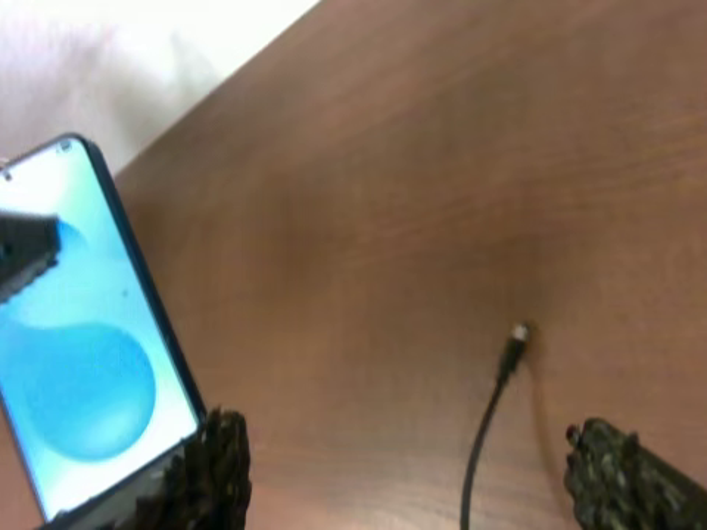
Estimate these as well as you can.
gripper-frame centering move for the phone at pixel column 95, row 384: 12.8 centimeters left, 5.1 centimeters down.
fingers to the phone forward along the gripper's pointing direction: 7.8 centimeters.
